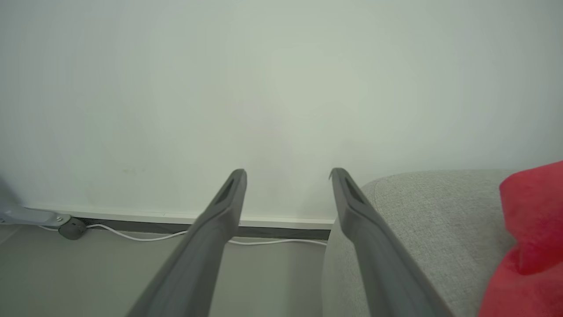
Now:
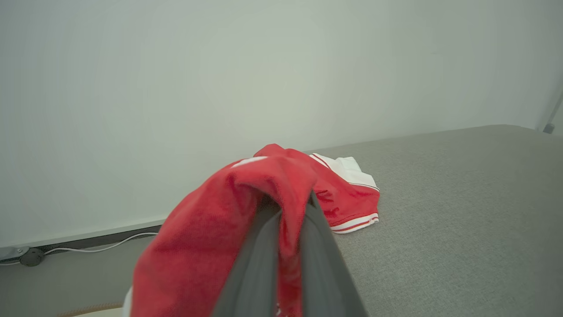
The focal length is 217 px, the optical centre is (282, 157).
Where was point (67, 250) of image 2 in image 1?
[108, 229]
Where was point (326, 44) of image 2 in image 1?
out of view
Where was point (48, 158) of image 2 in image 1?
[96, 115]
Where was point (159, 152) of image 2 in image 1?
[240, 133]
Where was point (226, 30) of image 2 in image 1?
out of view
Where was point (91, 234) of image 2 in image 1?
[139, 218]
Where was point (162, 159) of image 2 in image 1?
[242, 144]
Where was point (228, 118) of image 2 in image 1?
[361, 97]
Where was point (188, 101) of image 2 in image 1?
[306, 56]
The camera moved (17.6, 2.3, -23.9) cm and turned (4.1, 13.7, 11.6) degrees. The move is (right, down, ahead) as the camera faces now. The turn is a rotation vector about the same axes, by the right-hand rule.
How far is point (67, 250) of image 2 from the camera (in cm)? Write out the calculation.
Match in image 1: (108, 229)
Lens distortion: too large to triangulate
Depth ≈ 65.2 cm
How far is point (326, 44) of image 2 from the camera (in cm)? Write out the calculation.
Match in image 1: out of view, so can't triangulate
Depth ≈ 58.0 cm
